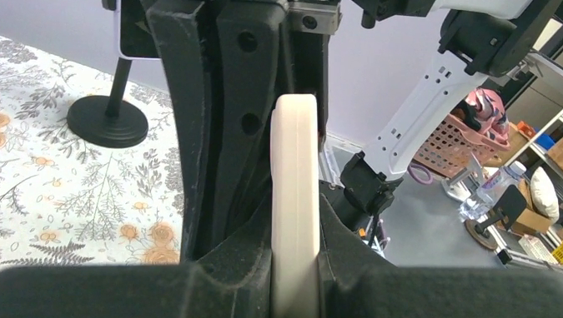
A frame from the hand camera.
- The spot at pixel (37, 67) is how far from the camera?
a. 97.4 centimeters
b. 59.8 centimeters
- b
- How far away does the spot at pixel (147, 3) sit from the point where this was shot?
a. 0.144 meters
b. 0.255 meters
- a
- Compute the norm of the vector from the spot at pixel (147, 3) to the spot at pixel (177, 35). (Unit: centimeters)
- 2.2 centimeters
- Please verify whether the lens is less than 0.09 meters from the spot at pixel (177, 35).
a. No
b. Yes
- a
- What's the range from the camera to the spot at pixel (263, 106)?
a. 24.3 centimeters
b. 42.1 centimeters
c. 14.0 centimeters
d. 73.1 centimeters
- c
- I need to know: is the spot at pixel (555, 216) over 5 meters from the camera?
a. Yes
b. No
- b
